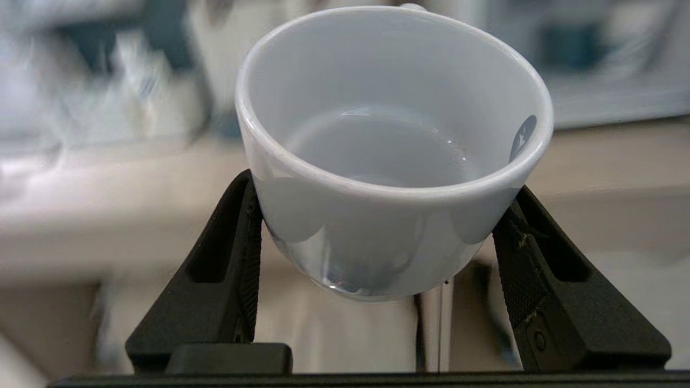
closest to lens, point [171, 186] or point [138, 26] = point [171, 186]
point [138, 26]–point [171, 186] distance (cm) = 43.2
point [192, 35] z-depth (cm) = 73.2
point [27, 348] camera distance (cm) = 70.5
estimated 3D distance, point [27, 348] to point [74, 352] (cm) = 11.1
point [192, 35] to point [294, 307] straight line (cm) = 60.1
